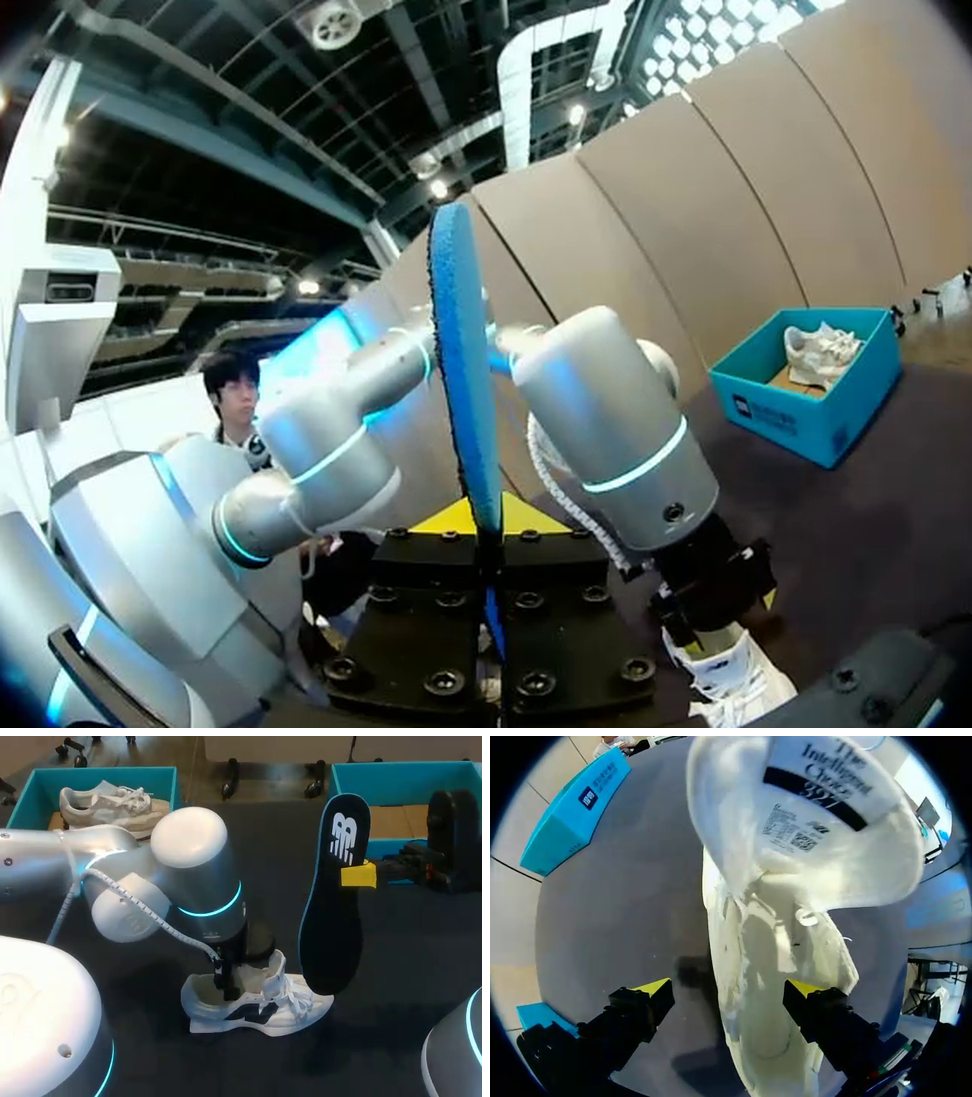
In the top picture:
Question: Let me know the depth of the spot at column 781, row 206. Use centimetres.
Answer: The camera is 135 centimetres from the spot at column 781, row 206.

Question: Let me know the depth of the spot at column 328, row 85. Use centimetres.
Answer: The camera is 297 centimetres from the spot at column 328, row 85.

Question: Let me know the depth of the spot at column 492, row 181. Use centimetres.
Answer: The camera is 164 centimetres from the spot at column 492, row 181.

